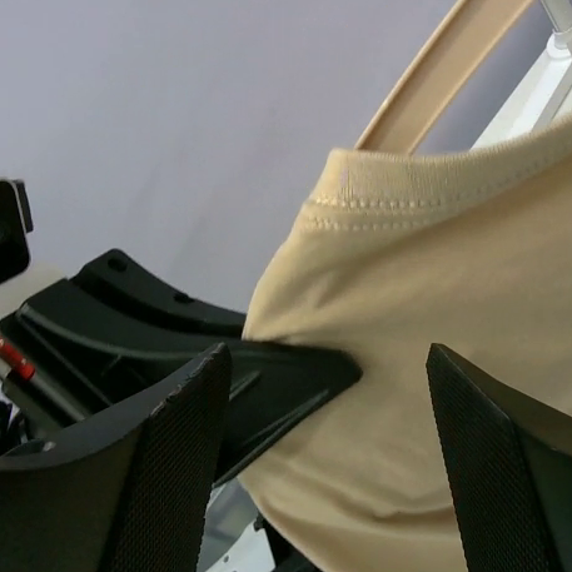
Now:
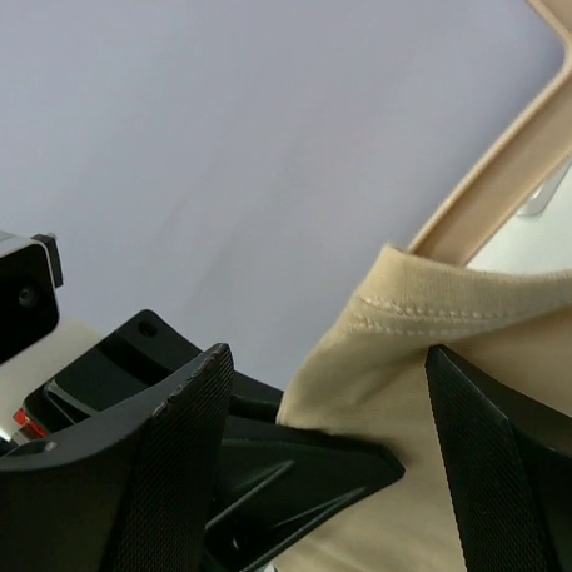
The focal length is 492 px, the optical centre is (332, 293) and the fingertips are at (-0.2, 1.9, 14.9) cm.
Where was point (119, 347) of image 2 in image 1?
[92, 281]
